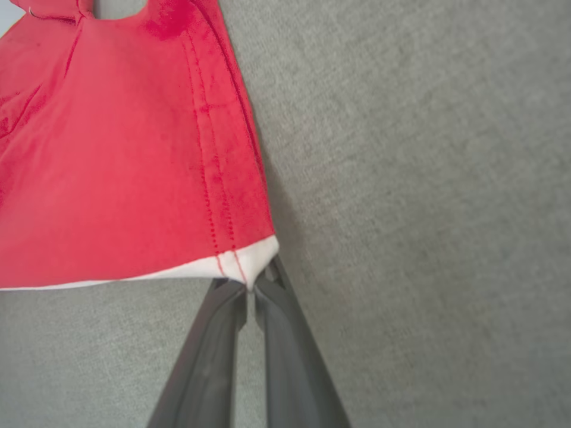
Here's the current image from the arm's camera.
depth from camera for the spot at pixel column 209, row 52
(in millimetres)
Answer: About 120 mm
Tell me whether the spot at pixel column 294, row 33 is closer to the camera than the spot at pixel column 5, row 190. True or false?
Answer: True
what's the real distance the spot at pixel column 209, row 52 to the spot at pixel column 5, row 190
(in millimetres)
Answer: About 179 mm
Quick one: depth of the spot at pixel column 239, row 72? (in millimetres)
Answer: About 114 mm
how far between the spot at pixel column 236, row 125 and the spot at pixel column 297, row 259
(in millimetres)
Answer: About 56 mm
